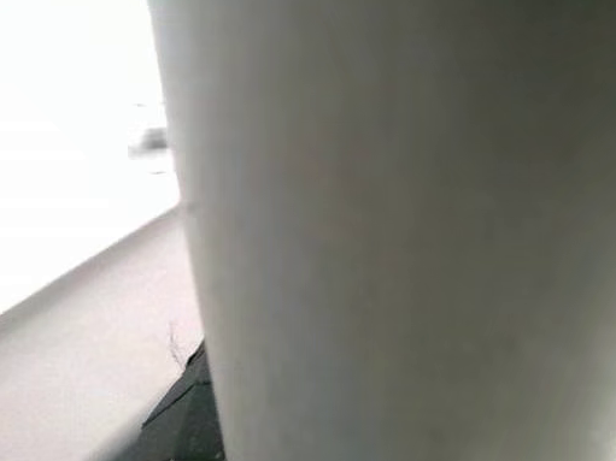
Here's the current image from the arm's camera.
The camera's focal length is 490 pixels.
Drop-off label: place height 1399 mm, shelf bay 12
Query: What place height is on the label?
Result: The label gives a place height of 1399 mm.
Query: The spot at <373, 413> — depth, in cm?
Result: Depth: 5.9 centimeters.
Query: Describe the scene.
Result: A large, blurry grey surface fills most of the photo, very close to the camera. To its left are a very bright white area and a pale pinkish surface. A dark, angular object shows near the bottom, partly hidden behind the grey surface.
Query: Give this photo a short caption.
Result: Blurry grey surface blocking the view
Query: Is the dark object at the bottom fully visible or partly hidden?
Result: It is partly hidden behind the large grey surface.
